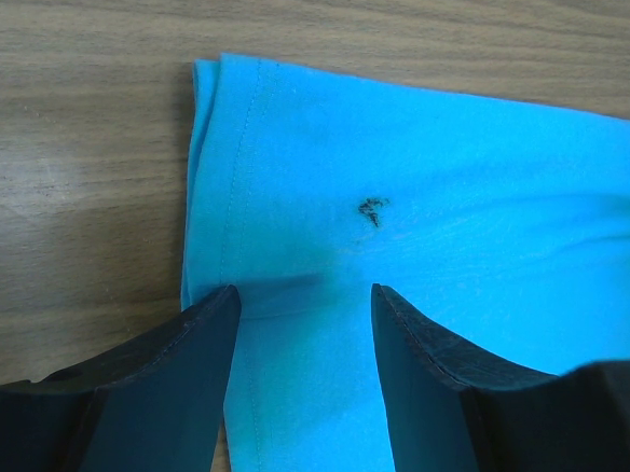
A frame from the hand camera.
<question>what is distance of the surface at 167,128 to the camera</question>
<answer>5.4 inches</answer>
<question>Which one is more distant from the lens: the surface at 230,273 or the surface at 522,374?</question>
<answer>the surface at 230,273</answer>
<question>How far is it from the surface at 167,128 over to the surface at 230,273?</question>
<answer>2.1 inches</answer>
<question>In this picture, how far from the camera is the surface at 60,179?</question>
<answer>5.0 inches</answer>
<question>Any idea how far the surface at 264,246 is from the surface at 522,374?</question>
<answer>3.9 inches</answer>
